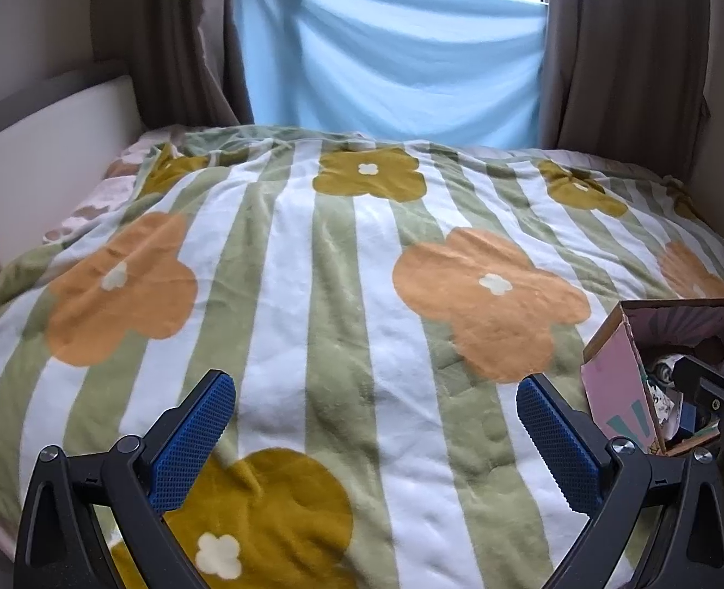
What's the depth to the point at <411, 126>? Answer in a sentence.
The distance between the lens and the point at <411, 126> is 108cm.

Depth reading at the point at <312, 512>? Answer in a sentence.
The z-distance from the camera to the point at <312, 512> is 26cm.

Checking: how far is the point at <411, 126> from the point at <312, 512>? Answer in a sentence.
Going straight from the point at <411, 126> to the point at <312, 512> covers 117cm.

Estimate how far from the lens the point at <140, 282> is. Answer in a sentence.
The picture puts the point at <140, 282> at a depth of 40cm.

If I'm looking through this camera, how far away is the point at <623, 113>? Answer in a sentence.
From where the picture was taken, the point at <623, 113> is about 79cm away.

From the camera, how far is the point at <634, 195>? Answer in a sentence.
The distance between the camera and the point at <634, 195> comes out to 73cm.

